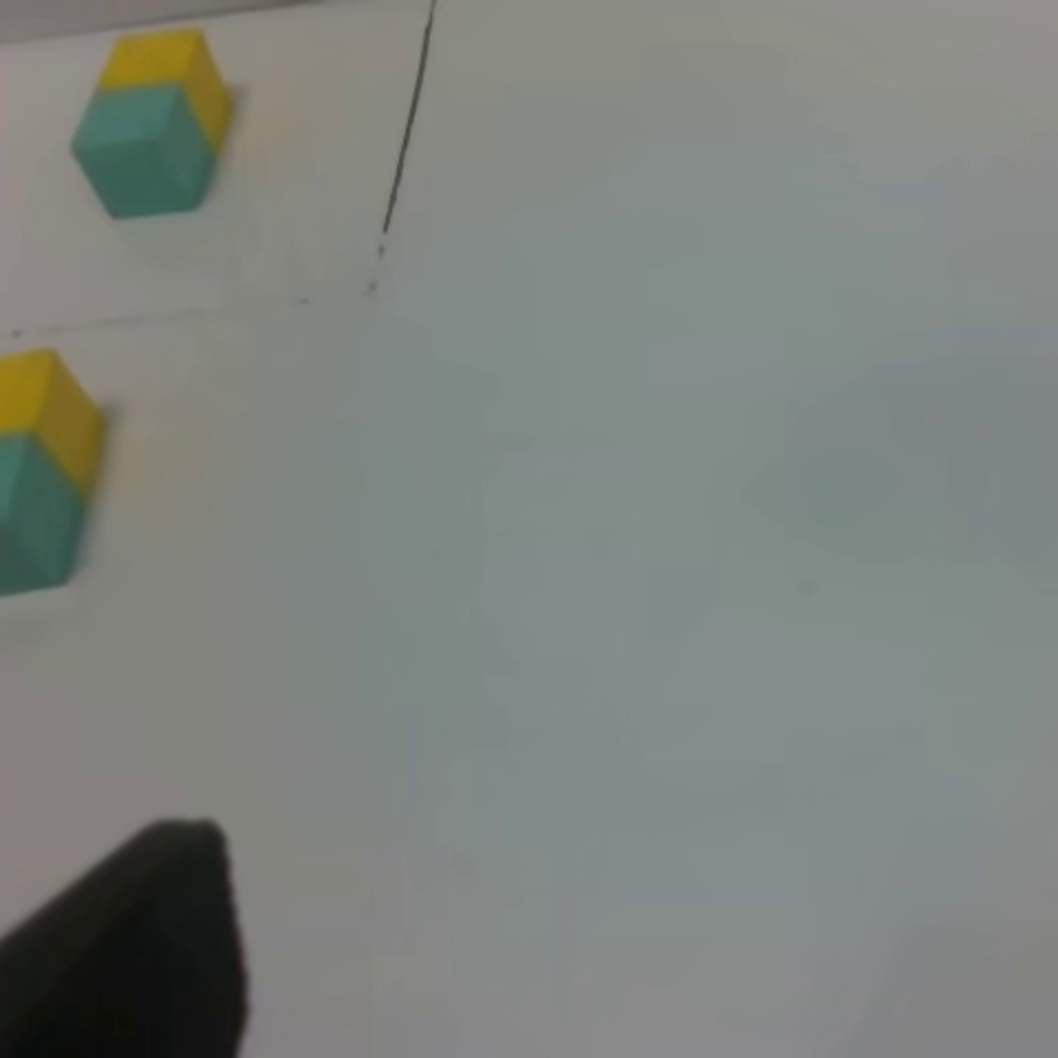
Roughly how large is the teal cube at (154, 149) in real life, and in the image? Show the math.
Real span ≈ 5.5 cm
Opposite edges: (78, 158), (208, 143)
Span in the image = sqrt((208 - 78)^2 + (158 - 143)^2) = 131 px
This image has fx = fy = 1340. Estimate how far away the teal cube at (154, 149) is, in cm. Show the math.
Distance = focal length * real span / span in the image = 1340 * 5.5 / 131 = 56.3 cm
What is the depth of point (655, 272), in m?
0.526
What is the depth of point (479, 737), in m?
0.404
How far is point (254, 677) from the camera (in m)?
0.429
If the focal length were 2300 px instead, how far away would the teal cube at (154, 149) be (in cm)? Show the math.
Distance = focal length * real span / span in the image = 2300 * 5.5 / 131 = 96.6 cm
